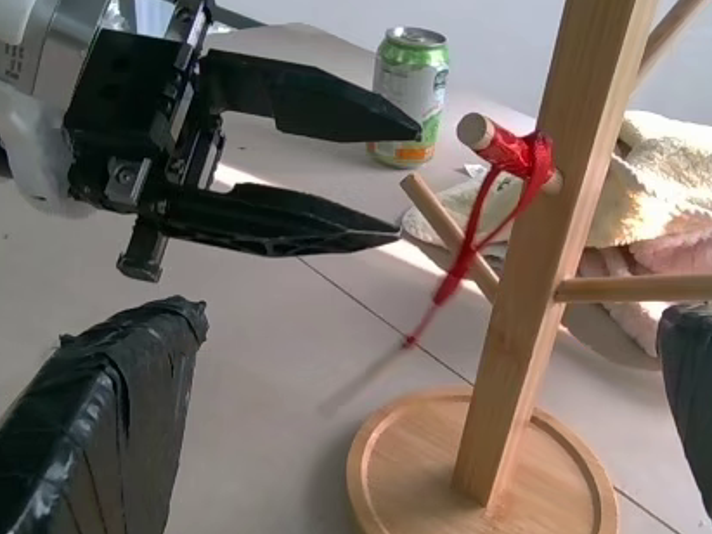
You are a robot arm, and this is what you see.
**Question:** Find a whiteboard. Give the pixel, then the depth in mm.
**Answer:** no whiteboard in this image

**Question:** Locate the tall light-wood tree stand and estimate the distance from the camera (mm).
**Answer:** (560, 181), 217 mm

**Question:** Can you tell if point (312, 458) is more than 800 mm away from the camera? Yes or no?
**Answer:** no

**Question:** Camera distance of point (551, 118)? (in mm) No need to be exact. Just the number.
**Answer:** 213

